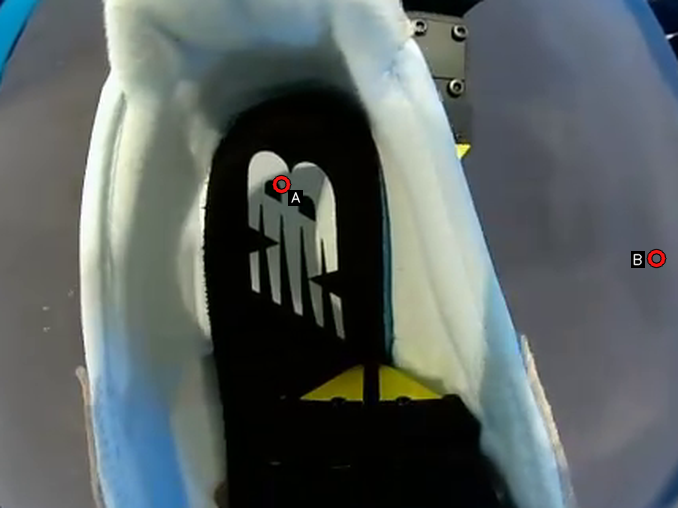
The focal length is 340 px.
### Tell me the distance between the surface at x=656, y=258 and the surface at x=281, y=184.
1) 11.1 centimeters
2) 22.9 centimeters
2

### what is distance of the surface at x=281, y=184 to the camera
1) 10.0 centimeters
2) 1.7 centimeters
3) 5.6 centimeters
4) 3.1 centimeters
1

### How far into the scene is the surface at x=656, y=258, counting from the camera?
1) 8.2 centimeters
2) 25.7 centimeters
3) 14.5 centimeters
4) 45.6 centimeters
3

